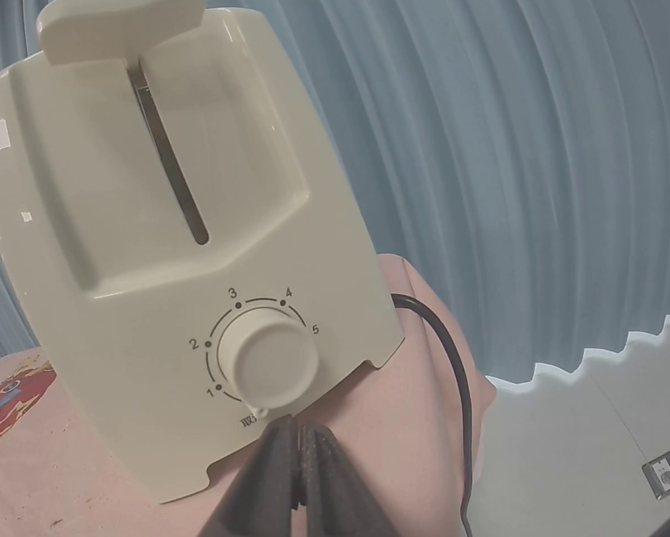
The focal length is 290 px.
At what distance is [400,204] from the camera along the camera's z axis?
737mm

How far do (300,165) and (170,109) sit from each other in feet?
0.153

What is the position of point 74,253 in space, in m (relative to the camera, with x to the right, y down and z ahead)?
(-0.072, -0.004, 0.062)

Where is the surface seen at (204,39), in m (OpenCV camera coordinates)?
(-0.042, -0.079, 0.078)

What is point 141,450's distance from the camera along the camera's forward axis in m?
0.072

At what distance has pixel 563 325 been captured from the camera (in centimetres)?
79.9

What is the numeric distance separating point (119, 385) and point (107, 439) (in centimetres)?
2.1

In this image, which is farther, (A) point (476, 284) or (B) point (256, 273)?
(A) point (476, 284)

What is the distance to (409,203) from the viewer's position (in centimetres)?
73.5

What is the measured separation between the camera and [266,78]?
0.293 ft

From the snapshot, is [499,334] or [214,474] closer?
[214,474]

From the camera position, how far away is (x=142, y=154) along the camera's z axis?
7.1 cm

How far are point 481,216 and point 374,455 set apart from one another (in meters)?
0.763

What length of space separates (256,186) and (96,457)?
16.1 centimetres

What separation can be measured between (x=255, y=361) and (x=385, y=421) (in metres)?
0.058

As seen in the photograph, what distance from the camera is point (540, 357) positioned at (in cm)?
87.3

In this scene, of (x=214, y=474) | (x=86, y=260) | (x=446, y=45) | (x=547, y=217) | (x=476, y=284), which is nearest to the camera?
(x=86, y=260)

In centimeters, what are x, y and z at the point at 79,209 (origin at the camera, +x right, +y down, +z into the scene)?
(-7.1, -1.7, 6.2)

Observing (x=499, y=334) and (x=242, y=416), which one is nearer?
(x=242, y=416)

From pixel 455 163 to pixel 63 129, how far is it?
0.767m

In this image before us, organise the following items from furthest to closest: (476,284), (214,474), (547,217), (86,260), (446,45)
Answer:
(476,284)
(547,217)
(446,45)
(214,474)
(86,260)

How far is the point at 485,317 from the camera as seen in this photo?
0.847 m

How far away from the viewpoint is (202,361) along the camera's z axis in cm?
8.0
